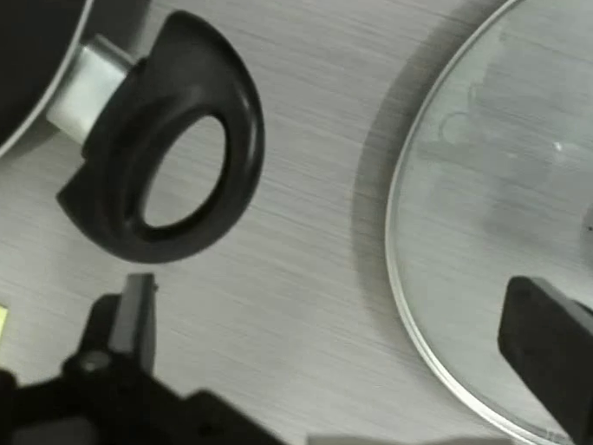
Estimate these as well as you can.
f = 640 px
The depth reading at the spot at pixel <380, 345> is 33.7 centimetres.
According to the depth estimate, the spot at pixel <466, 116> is 30.2 centimetres from the camera.
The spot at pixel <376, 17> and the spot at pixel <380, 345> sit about 16.2 centimetres from each other.
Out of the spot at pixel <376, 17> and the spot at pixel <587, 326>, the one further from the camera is the spot at pixel <376, 17>.
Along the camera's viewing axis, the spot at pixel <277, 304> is 33.5 centimetres out.
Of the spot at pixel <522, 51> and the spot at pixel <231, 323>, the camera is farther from the spot at pixel <231, 323>.
